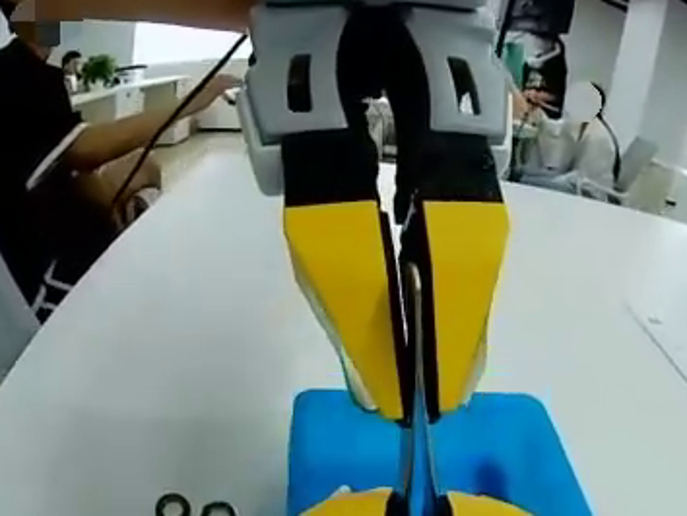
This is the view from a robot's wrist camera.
Relative to the camera, is the point at (x=165, y=425) farther off than the point at (x=119, y=76)?
no

Relative to the camera, is the point at (x=684, y=185) farther off than the point at (x=672, y=483)?
yes

Relative to the camera, is the point at (x=163, y=237) farther off than the point at (x=257, y=443)?
yes

depth of the point at (x=361, y=6)
(Unit: m)
0.123 m

Let me check the distance from the point at (x=163, y=237) to the point at (x=684, y=185). (Unit: m)
3.561 m

Could you tell me how far apart the point at (x=672, y=483) and the point at (x=119, y=76) really are in m?
4.533 m

